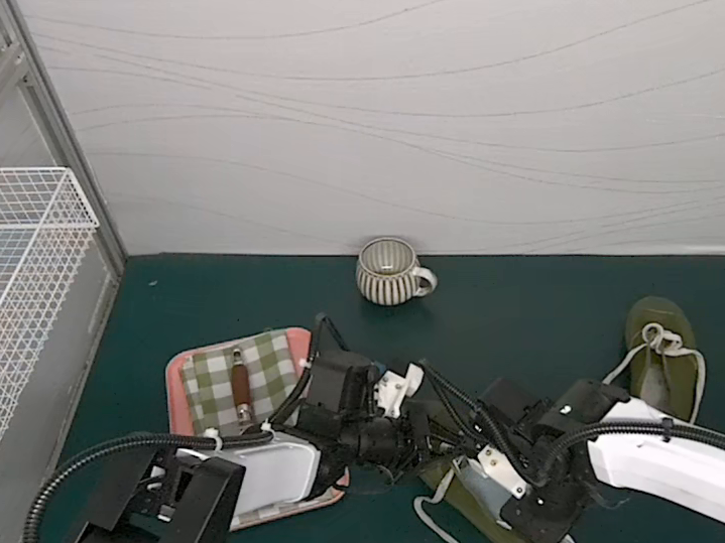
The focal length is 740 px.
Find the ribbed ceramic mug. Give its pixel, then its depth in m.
(388, 271), 1.134 m
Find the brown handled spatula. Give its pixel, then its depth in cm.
(239, 377), 106.2 cm
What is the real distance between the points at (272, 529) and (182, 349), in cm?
32.9
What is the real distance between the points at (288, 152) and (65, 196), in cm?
39.0
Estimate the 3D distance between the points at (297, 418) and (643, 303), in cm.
59.4
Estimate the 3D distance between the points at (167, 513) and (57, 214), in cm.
36.4
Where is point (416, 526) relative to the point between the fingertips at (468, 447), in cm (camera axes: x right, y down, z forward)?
-6.4, 10.4, 2.7
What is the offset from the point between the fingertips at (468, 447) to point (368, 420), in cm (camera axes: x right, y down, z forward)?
-11.6, -4.2, -6.8
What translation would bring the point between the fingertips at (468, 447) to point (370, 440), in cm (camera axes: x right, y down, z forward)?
-11.2, -2.1, -8.3
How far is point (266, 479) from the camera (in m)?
0.62
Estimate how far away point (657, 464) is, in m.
0.57
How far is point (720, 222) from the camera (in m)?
1.20
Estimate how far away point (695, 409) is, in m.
1.05
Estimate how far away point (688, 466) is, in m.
0.55
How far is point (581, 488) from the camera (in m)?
0.64
